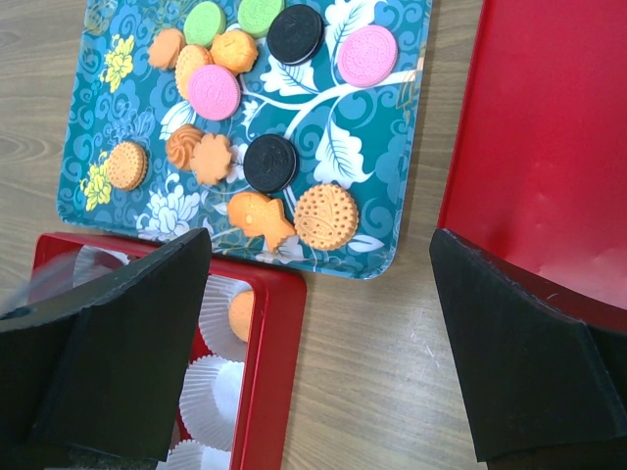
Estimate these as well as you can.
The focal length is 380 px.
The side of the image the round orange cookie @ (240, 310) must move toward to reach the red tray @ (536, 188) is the right.
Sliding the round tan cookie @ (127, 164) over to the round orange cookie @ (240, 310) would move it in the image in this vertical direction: down.
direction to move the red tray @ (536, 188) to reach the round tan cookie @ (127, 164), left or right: left
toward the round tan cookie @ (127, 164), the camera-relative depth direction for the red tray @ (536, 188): farther
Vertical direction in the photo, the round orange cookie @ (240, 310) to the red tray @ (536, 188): up.
